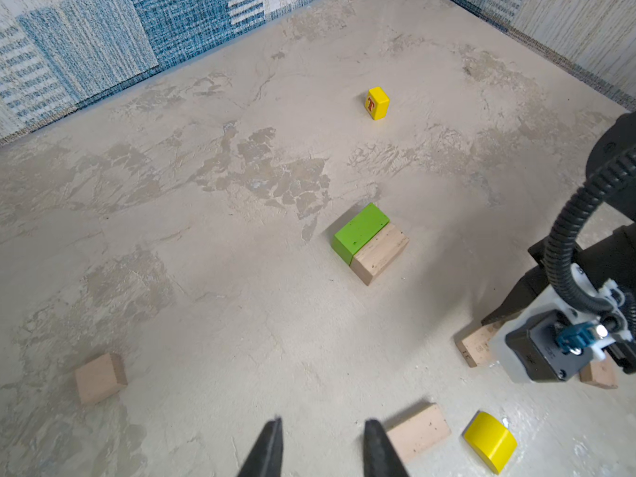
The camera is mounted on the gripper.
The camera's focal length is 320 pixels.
the lime-green brick separation from fingertips (centimetres) = 26.8
fingertips to the small tan cube at x=102, y=373 (centimetres) = 27.4
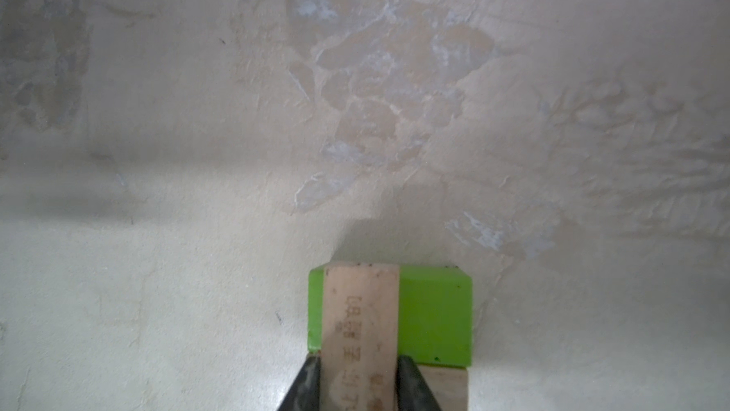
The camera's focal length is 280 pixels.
the lime-green brick separation from fingertips (centimetres) = 3.9
fingertips to the tan plank at x=361, y=286 (centimetres) = 3.1
